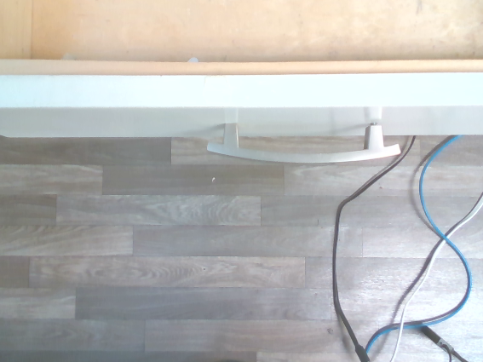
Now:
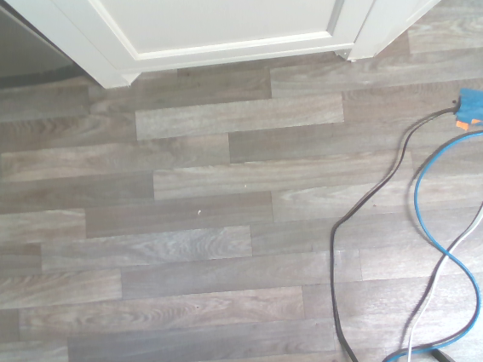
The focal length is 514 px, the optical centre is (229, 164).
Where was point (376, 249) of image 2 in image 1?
[378, 228]
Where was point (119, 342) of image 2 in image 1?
[126, 296]
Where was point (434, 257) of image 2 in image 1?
[432, 241]
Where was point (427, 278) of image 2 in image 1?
[423, 259]
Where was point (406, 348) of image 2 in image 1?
[398, 323]
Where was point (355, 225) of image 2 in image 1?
[361, 204]
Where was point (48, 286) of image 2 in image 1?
[61, 237]
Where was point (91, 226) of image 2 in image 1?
[107, 184]
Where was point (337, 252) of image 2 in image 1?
[342, 228]
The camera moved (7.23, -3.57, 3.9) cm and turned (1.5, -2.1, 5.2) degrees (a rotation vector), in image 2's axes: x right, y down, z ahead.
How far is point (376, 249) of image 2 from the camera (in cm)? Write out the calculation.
In image 1: (378, 228)
Lens distortion: small
Without the rotation = (378, 228) rotated by (-1.5, 2.1, -5.2) degrees = (405, 228)
Parallax in x = 405 − 376 = 29 px
Pixels from centre = 405 − 229 = 176 px
Depth = (focal length × move right − pixels from centre × move ahead) ÷ parallax = (514 × 7.23 − 176 × 3.9) ÷ 29 = (3716.22 − 686.4) ÷ 29 = 3029.82 ÷ 29 = 104.5 cm
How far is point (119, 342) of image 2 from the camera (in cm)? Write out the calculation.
In image 1: (126, 296)
Lens distortion: small
Without the rotation = (126, 296) rotated by (-1.5, 2.1, -5.2) degrees = (158, 318)
Parallax in x = 158 − 119 = 39 px
Pixels from centre = 158 − 229 = -71 px
Depth = (focal length × move right − pixels from centre × move ahead) ÷ parallax = (514 × 7.23 − (-71) × 3.9) ÷ 39 = (3716.22 − (-276.9)) ÷ 39 = 3993.12 ÷ 39 = 102.4 cm
